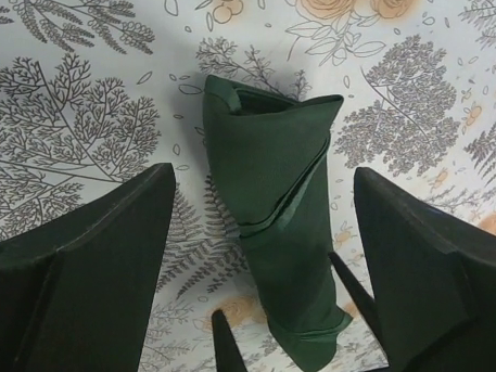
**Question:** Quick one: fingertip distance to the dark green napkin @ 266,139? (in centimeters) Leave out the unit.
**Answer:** 3.3

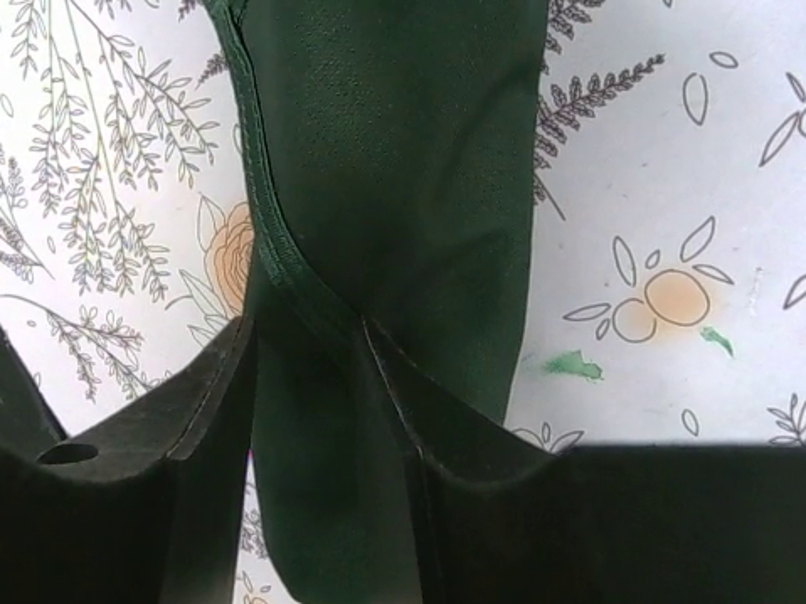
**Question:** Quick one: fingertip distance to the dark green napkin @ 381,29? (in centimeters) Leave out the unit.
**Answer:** 6.7

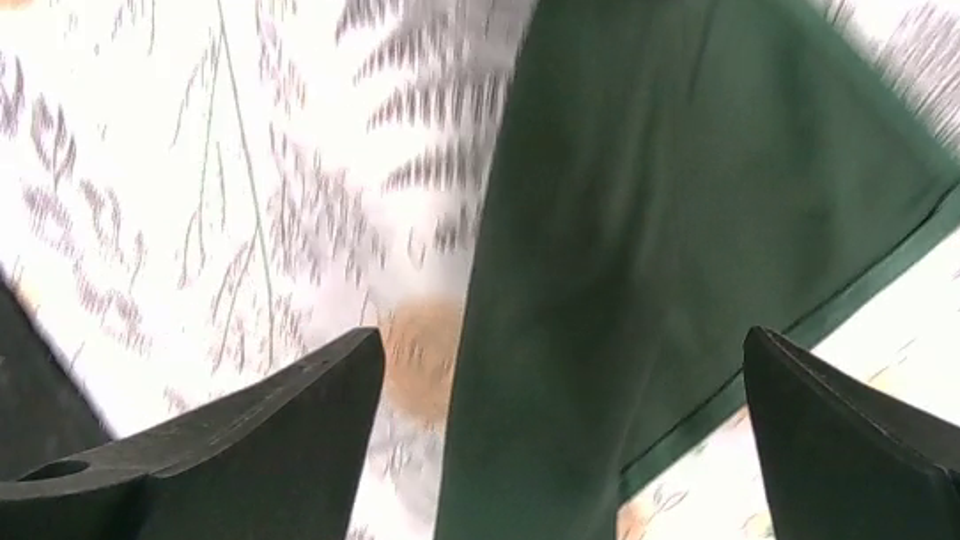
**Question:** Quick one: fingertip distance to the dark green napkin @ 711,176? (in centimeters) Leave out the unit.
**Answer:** 7.3

